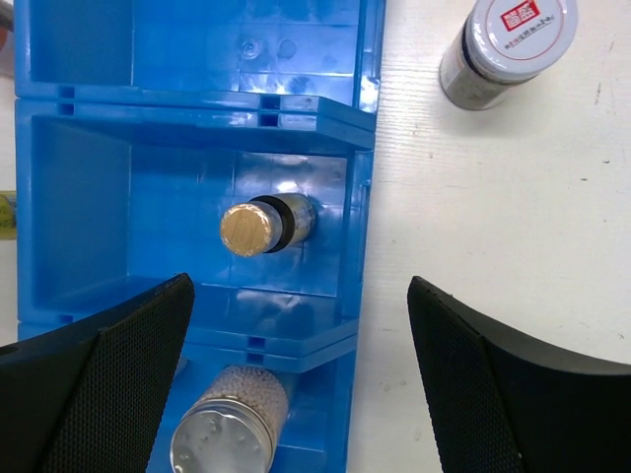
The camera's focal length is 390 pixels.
What advance is still needed to bring the fingertips level with the slim yellow-labelled bottle at x=5, y=232, in metres? Tell me briefly.
Answer:
0.117 m ahead.
Relative to where the hand is now, is the slim yellow-labelled bottle at x=5, y=232 left or right? Tell me briefly.
Answer:
I'm going with left.
